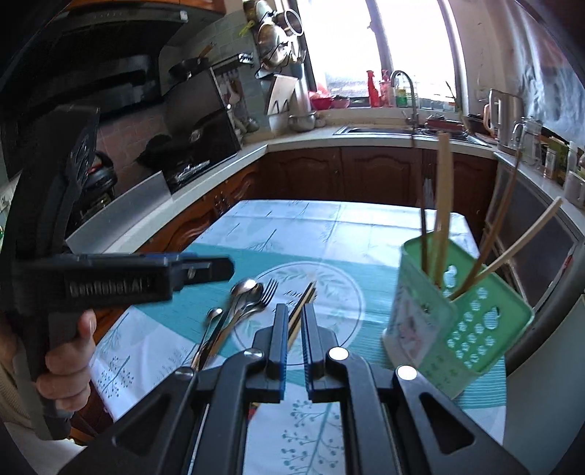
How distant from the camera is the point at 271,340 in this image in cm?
8.9

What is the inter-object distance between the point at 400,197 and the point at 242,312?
2.812 ft

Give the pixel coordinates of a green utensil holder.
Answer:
(457, 322)

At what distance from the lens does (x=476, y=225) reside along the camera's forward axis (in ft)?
2.61

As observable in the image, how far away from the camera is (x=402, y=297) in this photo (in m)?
0.18

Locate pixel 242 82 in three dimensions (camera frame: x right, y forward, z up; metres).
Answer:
(-0.272, 0.926, 0.910)

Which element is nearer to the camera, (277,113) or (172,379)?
(172,379)

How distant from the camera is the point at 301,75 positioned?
3.466 ft

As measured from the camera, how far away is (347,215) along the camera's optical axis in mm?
514

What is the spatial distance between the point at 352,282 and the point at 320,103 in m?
1.34

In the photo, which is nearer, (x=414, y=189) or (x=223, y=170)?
(x=223, y=170)

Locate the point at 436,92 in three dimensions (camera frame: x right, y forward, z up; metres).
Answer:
(0.916, 0.934, 1.019)

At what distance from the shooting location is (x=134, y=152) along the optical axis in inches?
32.10

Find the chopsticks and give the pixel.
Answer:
(295, 315)

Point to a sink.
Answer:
(377, 130)

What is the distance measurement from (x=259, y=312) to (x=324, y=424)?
0.19 m

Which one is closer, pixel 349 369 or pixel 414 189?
pixel 349 369

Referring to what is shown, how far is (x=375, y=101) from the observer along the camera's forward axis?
110.0 centimetres

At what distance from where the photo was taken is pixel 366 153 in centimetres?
83.6

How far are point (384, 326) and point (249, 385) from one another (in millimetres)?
252
